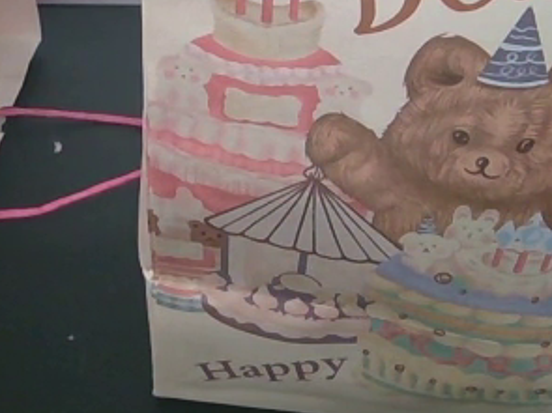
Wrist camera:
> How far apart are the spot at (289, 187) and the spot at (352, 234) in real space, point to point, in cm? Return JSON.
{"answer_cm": 2.1}
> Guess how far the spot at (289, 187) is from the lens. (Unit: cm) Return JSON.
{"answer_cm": 17.5}
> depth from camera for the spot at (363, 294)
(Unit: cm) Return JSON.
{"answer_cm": 19.7}
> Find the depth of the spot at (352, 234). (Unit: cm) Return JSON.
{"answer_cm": 18.3}
